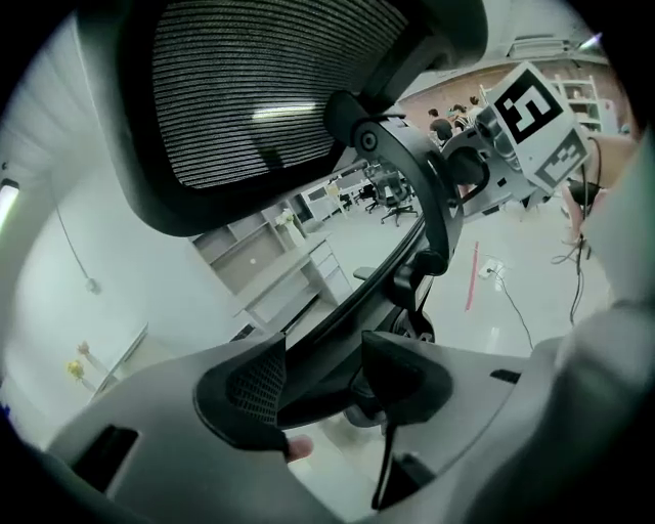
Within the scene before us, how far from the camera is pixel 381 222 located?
273.6 cm

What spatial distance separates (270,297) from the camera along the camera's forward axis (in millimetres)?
1359

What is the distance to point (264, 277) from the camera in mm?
1189

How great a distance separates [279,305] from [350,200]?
3.76 m

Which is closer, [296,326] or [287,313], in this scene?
[287,313]

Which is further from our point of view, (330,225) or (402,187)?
(330,225)

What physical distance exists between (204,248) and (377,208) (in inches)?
140.62

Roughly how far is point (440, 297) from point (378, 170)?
1.91m

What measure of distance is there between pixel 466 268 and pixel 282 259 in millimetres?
1664

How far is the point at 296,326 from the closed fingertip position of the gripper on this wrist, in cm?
169.1

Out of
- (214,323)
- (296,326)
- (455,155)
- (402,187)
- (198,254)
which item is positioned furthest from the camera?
(402,187)

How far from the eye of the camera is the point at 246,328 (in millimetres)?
1323

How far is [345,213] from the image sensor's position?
3928 mm

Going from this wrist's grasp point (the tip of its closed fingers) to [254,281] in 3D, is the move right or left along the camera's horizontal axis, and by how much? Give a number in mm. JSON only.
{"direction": "left", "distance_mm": 615}

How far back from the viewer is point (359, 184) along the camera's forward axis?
2985 millimetres

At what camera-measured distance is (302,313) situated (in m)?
1.69

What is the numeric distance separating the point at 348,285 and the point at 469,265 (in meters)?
1.18

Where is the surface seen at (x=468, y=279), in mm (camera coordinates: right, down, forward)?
(1188, 165, 1028)

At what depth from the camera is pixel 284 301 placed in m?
1.44

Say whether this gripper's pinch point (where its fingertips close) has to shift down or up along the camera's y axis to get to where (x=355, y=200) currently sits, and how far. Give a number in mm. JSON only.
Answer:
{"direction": "up", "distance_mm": 1781}

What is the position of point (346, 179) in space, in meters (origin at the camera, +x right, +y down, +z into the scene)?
(0.434, -1.805, 3.199)

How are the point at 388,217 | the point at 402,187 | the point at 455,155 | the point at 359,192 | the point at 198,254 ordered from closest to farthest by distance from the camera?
the point at 455,155
the point at 198,254
the point at 402,187
the point at 388,217
the point at 359,192

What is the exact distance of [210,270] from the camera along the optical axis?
1023 mm

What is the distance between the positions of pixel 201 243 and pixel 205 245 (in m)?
0.04

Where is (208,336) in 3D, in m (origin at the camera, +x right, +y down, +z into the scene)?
(-1.069, 0.686, 1.108)

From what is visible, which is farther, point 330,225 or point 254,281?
point 330,225

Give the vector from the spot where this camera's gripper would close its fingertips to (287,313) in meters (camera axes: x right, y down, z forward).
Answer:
(-0.379, 0.444, 1.258)
